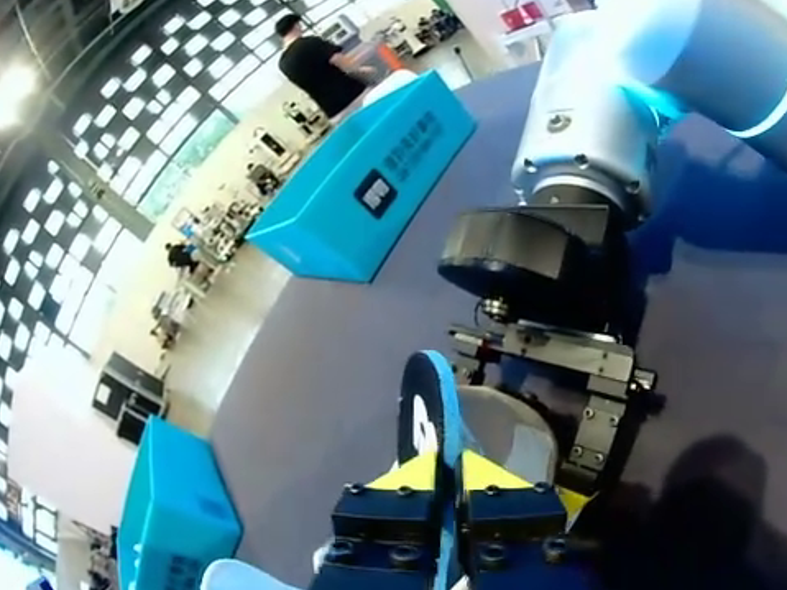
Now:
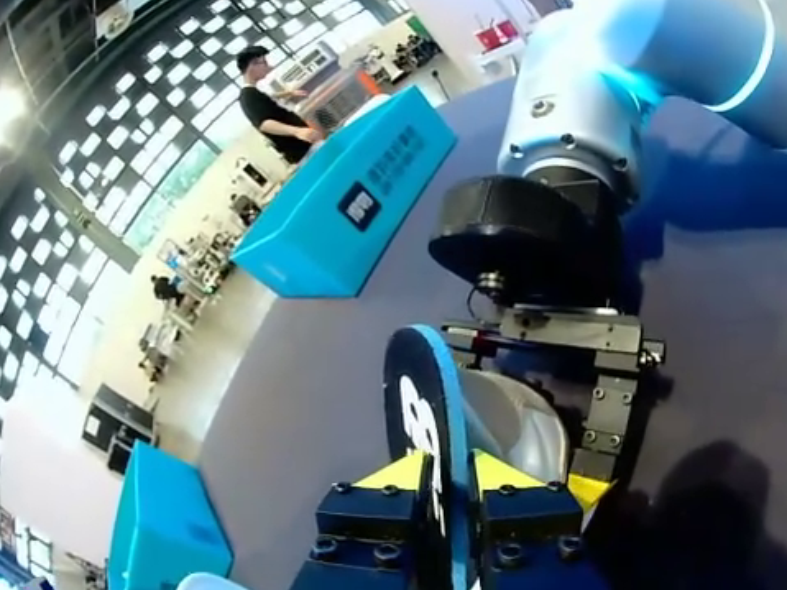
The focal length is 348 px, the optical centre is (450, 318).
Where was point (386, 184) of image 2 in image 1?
[403, 171]
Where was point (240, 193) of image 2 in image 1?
[257, 162]
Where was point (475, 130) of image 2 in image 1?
[495, 117]
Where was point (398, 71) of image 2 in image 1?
[420, 45]
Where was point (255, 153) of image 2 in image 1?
[273, 123]
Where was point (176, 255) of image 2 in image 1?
[191, 224]
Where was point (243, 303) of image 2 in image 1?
[258, 273]
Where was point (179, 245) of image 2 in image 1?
[195, 214]
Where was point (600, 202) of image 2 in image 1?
[608, 227]
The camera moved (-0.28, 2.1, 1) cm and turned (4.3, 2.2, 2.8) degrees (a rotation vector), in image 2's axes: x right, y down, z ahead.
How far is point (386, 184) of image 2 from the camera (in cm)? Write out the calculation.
Same point in image 1: (403, 171)
Lens distortion: too large to triangulate
Depth: about 48.2 cm
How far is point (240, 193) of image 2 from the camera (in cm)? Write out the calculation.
Same point in image 1: (257, 162)
Lens distortion: too large to triangulate
Depth: about 584.5 cm
